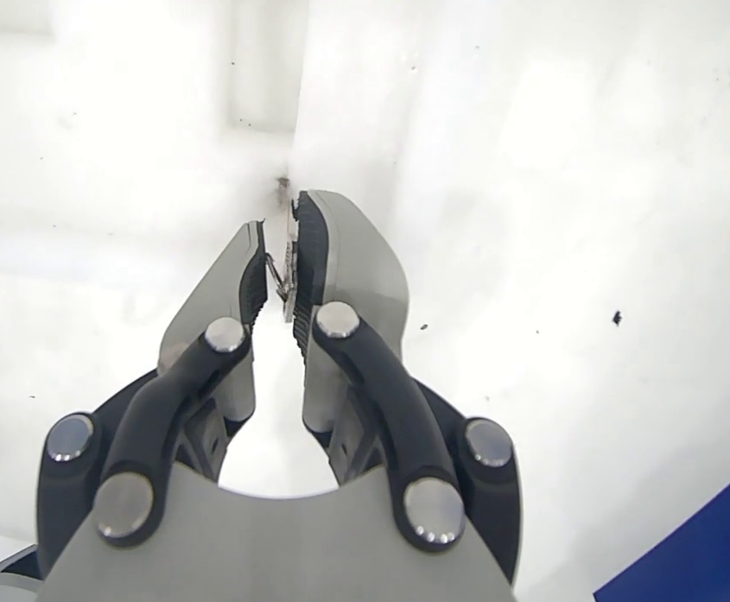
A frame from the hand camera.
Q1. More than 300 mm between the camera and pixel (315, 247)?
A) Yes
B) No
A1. B)

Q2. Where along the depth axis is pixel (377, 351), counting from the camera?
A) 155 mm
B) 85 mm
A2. B)

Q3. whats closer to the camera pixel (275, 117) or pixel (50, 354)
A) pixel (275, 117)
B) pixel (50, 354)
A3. A)

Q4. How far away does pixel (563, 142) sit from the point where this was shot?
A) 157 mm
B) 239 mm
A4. A)

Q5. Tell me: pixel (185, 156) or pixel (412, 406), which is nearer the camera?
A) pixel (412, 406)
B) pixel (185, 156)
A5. A)

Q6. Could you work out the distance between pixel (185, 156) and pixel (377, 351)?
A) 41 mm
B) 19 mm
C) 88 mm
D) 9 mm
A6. C)

